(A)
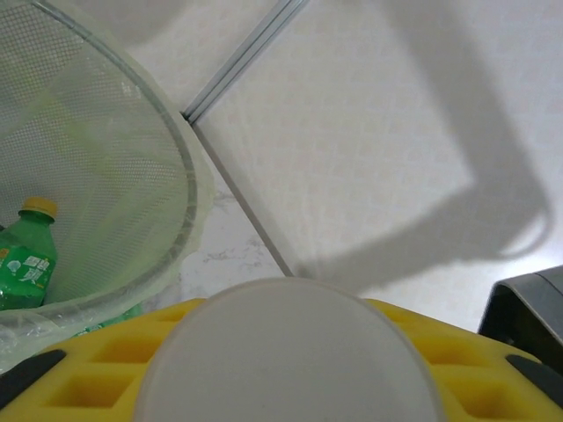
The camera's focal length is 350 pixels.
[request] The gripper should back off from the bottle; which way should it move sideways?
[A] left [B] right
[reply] B
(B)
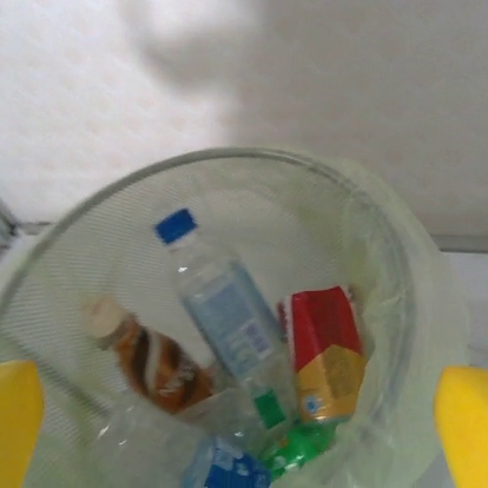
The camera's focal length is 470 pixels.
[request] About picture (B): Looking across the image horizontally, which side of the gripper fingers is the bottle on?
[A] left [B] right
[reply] A
